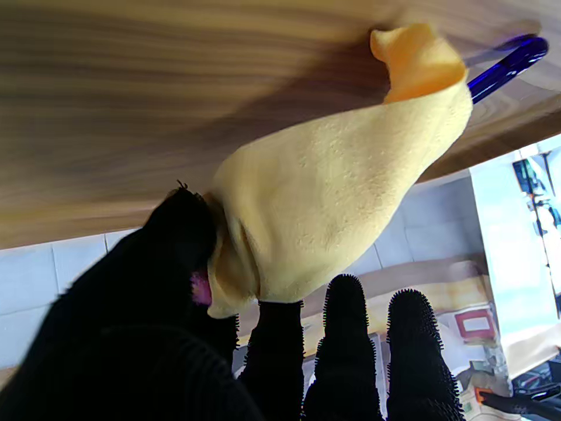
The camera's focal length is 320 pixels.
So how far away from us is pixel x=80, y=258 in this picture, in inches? ~13 inches
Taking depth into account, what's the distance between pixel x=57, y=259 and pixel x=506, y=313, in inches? ~21 inches
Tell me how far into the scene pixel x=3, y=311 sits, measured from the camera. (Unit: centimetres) ~29 centimetres
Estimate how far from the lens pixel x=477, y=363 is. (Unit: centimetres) ~44 centimetres
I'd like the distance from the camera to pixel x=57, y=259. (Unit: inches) ~12 inches
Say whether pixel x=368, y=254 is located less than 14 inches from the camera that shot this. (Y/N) N
